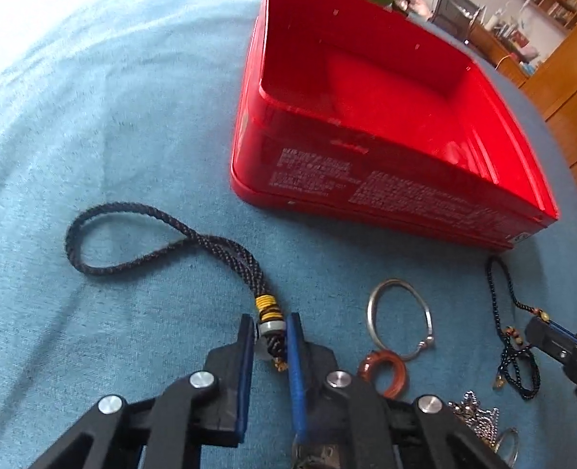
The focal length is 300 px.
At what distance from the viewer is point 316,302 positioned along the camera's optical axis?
0.485 feet

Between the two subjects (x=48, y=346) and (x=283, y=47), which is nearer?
(x=48, y=346)

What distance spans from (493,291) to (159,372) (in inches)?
9.37

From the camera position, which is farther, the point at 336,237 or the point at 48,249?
the point at 336,237

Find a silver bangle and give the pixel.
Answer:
(399, 319)

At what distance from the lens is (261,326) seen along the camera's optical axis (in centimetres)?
12.2

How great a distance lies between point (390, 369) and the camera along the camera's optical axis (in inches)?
5.69

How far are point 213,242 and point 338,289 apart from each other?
0.069 meters

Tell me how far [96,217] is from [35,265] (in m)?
0.043

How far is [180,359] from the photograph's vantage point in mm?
117

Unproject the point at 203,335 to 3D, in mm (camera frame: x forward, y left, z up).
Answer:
(124, 38, -45)

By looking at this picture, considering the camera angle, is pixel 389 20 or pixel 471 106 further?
pixel 471 106

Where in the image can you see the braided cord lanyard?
(152, 239)

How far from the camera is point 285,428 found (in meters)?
0.117

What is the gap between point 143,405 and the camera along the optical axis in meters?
0.066

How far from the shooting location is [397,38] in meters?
0.244

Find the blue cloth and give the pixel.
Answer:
(26, 94)

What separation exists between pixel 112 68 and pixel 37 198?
0.398ft

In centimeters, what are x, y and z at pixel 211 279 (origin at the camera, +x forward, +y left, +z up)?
(13.6, 3.6, -2.1)

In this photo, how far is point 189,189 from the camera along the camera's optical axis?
15.2 centimetres
